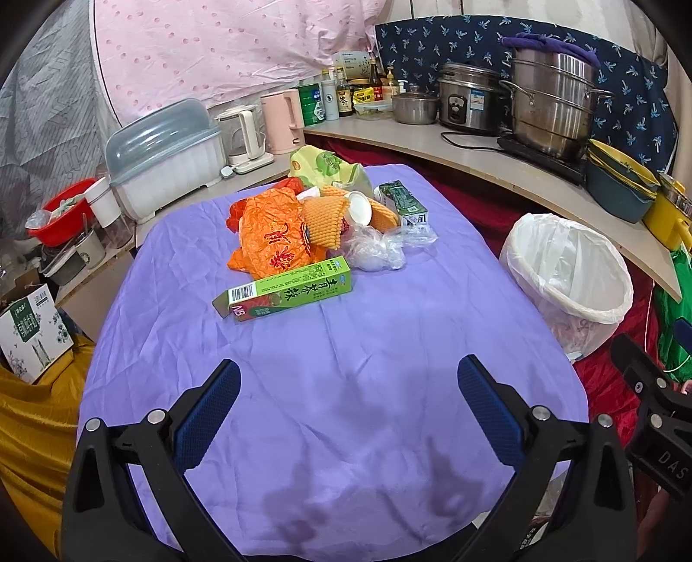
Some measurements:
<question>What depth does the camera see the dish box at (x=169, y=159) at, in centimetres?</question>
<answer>59.2 centimetres.</answer>
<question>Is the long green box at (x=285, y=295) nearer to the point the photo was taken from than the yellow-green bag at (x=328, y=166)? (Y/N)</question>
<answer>Y.</answer>
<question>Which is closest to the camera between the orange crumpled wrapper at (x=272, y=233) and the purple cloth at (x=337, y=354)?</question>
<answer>The purple cloth.</answer>
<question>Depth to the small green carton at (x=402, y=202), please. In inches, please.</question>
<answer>15.6 inches.</answer>
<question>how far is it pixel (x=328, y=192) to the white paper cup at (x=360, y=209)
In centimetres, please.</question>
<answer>7.7 centimetres.</answer>
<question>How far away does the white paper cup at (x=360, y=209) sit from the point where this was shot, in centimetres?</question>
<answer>36.9 centimetres.</answer>
